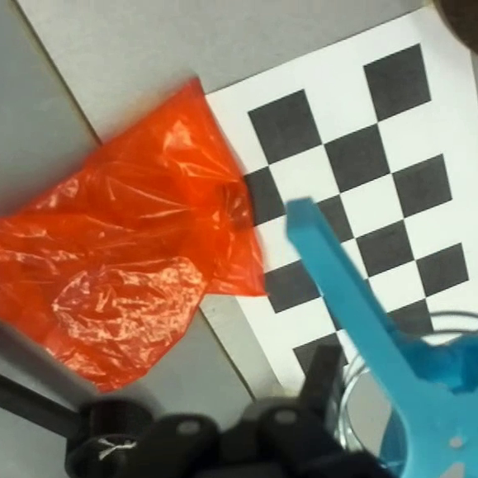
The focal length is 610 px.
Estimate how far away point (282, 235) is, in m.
0.448
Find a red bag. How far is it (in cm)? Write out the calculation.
Pixel: (92, 269)
Edges: (17, 327), (242, 178)
Apparent size = sqrt((242 - 17)^2 + (327 - 178)^2) = 270 px
True size ≈ 18.3 cm
Distance = focal length * true size / apparent size = 610 * 18.3 / 270 = 41.3 cm
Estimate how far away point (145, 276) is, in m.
0.413
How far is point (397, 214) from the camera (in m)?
0.457
